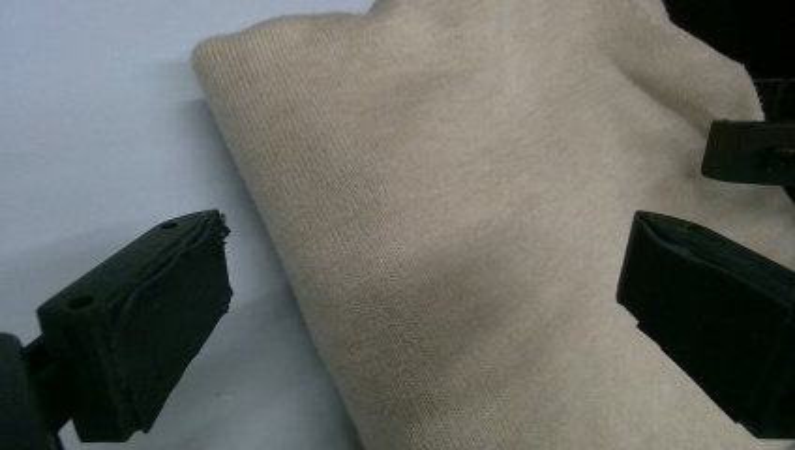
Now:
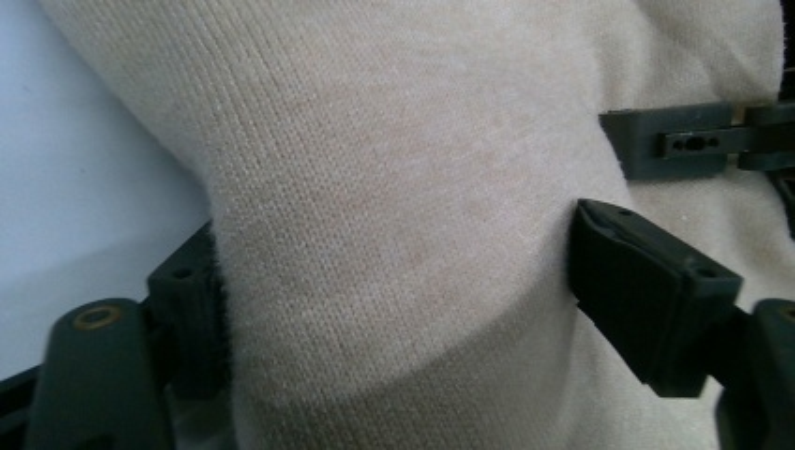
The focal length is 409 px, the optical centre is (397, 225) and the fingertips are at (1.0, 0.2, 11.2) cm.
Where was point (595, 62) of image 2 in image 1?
[612, 123]
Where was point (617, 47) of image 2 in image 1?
[625, 112]
